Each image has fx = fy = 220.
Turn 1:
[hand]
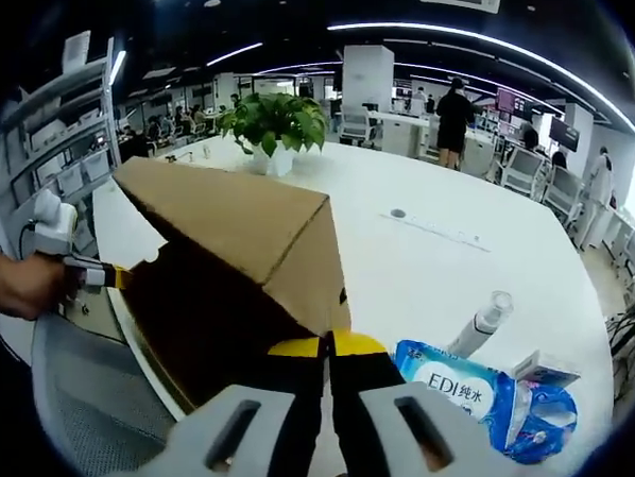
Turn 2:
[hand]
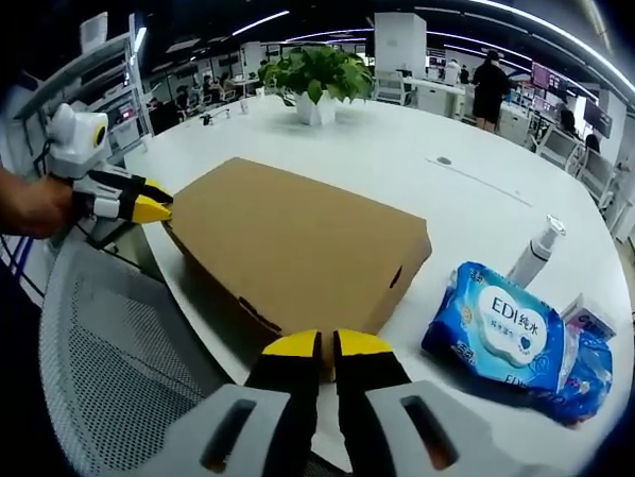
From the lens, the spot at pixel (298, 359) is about 8.4 centimetres away.
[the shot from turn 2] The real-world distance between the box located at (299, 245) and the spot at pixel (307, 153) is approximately 41.9 centimetres.
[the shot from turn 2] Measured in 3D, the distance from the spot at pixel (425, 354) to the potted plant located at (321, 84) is 70.9 centimetres.
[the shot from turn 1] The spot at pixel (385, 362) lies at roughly 7.6 centimetres from the camera.
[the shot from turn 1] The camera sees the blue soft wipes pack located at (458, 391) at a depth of 16.3 centimetres.
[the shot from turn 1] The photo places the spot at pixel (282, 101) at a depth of 58.7 centimetres.
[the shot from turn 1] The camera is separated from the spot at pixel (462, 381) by 17.1 centimetres.
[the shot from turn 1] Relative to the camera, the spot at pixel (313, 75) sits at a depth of 502.5 centimetres.
